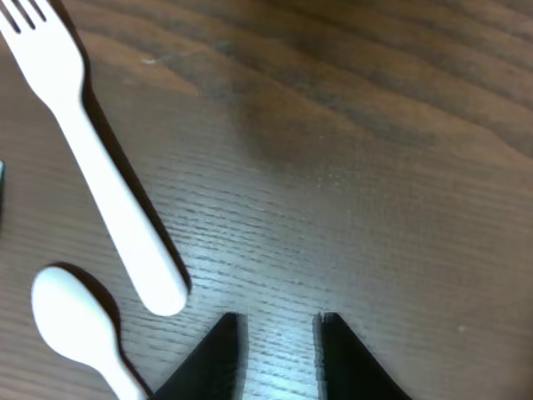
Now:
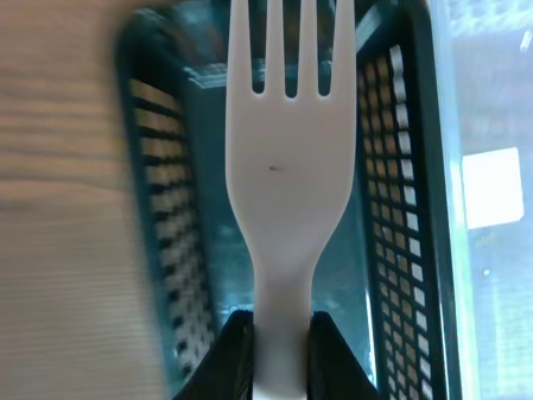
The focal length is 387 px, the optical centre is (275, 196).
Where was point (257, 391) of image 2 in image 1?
moved
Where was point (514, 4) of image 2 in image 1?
out of view
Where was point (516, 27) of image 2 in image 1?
out of view
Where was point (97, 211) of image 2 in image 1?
[492, 173]
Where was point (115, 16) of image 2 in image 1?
out of view
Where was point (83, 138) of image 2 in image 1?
[522, 71]
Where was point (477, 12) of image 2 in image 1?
out of view
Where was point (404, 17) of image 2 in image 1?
out of view
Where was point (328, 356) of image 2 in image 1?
on the gripper
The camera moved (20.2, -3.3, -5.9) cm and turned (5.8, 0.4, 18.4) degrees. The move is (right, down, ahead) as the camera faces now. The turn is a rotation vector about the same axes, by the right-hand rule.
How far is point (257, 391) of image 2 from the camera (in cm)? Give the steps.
In image 1: it moved, so can't triangulate
Estimated depth ≈ 8.3 cm
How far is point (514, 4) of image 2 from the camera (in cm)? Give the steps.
In image 1: out of view, so can't triangulate
Estimated depth ≈ 23.4 cm
